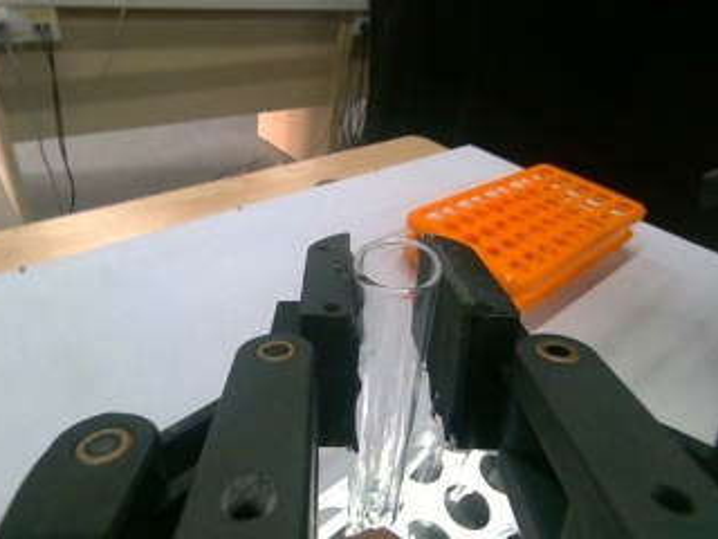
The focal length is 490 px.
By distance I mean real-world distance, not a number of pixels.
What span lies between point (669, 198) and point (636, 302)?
787 millimetres

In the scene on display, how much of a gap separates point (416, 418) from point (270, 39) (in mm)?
1799

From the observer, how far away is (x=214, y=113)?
168.6 cm

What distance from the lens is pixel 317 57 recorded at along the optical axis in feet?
5.975

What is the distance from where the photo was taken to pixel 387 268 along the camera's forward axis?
9.7cm

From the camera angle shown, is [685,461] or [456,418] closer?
[685,461]

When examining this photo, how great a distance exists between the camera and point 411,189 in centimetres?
58.7

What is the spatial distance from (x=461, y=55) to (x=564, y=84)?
0.344m

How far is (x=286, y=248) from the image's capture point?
0.448 meters

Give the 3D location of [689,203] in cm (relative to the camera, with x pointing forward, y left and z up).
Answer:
(106.4, -70.3, 14.1)

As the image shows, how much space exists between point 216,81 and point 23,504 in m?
1.768

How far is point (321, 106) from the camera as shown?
6.493ft

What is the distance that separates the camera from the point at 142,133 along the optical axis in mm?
2289

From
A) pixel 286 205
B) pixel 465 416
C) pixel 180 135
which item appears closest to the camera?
pixel 465 416

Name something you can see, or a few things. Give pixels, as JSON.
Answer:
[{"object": "clear glass test tube", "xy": [389, 337]}]

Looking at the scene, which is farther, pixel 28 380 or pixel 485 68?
pixel 485 68

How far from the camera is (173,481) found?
65 millimetres

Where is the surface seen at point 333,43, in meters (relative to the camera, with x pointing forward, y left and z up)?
(1.837, 0.100, 0.854)
